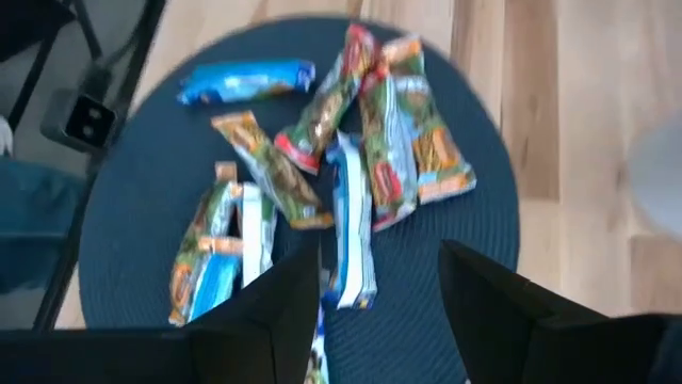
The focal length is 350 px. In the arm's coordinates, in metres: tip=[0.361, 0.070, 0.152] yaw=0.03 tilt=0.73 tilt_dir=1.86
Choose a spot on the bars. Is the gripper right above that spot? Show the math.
Bars: pixel (341, 182)
Going straight down, the gripper lands at: (405, 288)
Gap right in the image ≈ -0.042 m
Gap up in the image ≈ 0.075 m
Image right, in the arm's axes = (cos(yaw), sin(yaw)) = (cos(0.03), sin(0.03)) = (1.000, 0.030)
Image up, in the arm's axes = (-sin(yaw), cos(yaw)) = (-0.030, 1.000)
Move = gap right · image right + gap up · image up = -0.042 · (1.000, 0.030) + 0.075 · (-0.030, 1.000) = (-0.044, 0.074) m
Target = tip + move = (0.361, 0.070) + (-0.044, 0.074) = (0.317, 0.144) m
Distance to move = √((-0.044)² + 0.074²) = 0.086 m
Lined up (within 0.02 m)? 0.086 ≥ 0.02, so no
